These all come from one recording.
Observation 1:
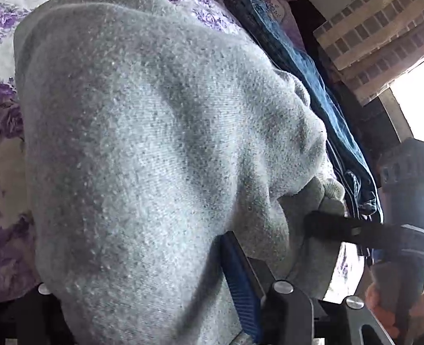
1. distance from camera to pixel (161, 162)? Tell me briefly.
3.3 inches or so.
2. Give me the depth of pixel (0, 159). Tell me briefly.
About 4.1 inches from the camera.
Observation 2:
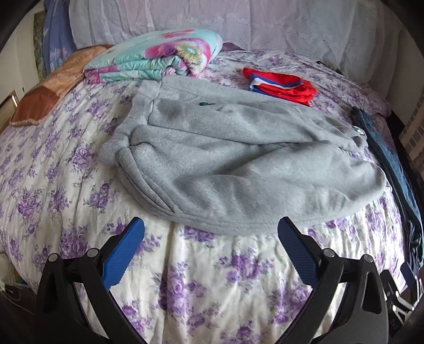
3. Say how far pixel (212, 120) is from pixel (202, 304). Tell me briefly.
Around 10.0 inches, point to point.
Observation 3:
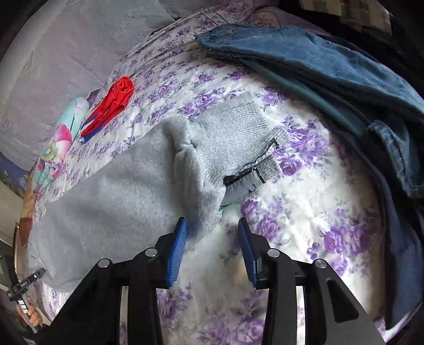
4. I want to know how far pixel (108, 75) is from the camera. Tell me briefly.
21.2 inches from the camera.
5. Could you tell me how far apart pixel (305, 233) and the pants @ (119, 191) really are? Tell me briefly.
About 6.9 inches.
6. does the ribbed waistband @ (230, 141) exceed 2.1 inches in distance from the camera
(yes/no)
yes
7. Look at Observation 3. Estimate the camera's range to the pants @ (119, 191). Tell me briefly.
6.0 inches or so.
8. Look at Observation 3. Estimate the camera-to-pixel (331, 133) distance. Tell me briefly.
The depth is 4.9 inches.
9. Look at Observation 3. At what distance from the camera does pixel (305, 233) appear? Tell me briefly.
I'd estimate 3.9 inches.
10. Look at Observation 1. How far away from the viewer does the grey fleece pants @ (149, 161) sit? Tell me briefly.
Roughly 3.1 inches from the viewpoint.
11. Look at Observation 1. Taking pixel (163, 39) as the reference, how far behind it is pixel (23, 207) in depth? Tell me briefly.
Around 0.9 inches deeper.
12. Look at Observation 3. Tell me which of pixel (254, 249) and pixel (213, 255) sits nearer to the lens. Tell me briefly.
pixel (254, 249)
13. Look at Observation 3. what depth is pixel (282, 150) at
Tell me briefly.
Looks like 5.4 inches.
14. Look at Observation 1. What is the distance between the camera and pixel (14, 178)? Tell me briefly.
Estimated at 4.2 inches.
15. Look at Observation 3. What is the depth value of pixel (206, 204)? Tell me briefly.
Roughly 4.6 inches.
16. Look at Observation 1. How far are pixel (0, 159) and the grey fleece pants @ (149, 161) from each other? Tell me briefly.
~3.9 inches
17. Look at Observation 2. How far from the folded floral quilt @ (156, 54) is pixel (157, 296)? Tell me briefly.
Roughly 20.4 inches.
